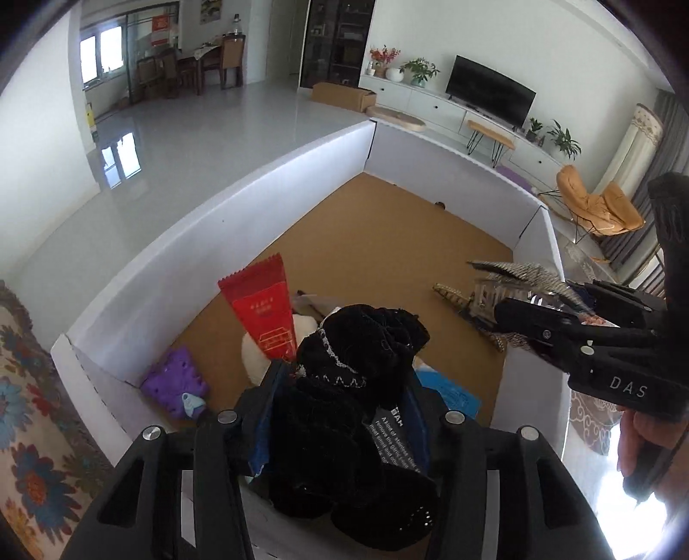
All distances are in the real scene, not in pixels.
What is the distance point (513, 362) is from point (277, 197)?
28.4cm

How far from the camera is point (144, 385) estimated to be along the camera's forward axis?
0.168 m

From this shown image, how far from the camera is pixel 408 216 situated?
1.147ft

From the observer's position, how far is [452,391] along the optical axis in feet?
0.567

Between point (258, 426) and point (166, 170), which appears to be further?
point (166, 170)

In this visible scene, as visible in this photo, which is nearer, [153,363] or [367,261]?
[153,363]

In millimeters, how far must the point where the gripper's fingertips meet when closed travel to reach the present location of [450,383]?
100

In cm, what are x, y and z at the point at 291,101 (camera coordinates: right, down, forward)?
(-49.8, -212.6, 225.1)

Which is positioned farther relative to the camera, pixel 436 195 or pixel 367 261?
pixel 436 195

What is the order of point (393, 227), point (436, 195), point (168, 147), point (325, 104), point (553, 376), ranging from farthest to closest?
point (325, 104), point (168, 147), point (436, 195), point (393, 227), point (553, 376)

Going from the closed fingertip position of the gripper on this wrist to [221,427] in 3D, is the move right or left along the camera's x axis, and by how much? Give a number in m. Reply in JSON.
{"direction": "left", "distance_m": 0.035}

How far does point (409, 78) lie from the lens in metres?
1.972

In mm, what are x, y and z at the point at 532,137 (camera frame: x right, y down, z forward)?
(1964, -1627, 1755)

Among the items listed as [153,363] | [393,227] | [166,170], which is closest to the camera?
[153,363]

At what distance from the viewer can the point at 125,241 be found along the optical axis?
92.5 cm

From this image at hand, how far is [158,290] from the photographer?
0.159 metres

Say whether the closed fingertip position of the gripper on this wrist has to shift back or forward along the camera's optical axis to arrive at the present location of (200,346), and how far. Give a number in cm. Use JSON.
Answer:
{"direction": "forward", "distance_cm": 7.1}

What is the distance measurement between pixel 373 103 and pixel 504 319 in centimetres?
293.8

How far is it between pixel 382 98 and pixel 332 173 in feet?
9.019

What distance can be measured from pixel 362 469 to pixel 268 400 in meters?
0.043

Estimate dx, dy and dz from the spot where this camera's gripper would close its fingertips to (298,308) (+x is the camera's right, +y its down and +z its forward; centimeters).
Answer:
(-3.4, -2.7, 10.5)

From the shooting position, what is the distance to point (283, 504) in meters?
0.129

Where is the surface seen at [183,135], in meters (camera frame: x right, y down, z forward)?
(-1.278, -1.356, 1.618)

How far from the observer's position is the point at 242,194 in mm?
195

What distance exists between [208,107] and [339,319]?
3212mm

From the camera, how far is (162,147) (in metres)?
1.485

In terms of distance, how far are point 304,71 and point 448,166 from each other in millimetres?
3231
